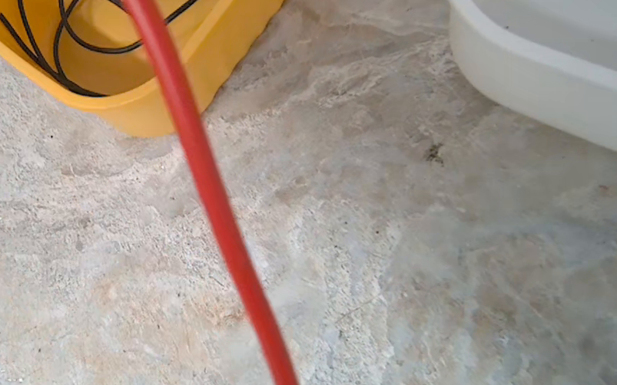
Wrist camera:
- 3D dist pixel (290,223) to pixel (471,97): 0.103 m
- camera depth of pixel (227,21): 0.241 m
- pixel (461,261) depth from viewpoint: 0.254 m
- pixel (290,223) camera range: 0.265 m
- pixel (54,310) camera range: 0.263 m
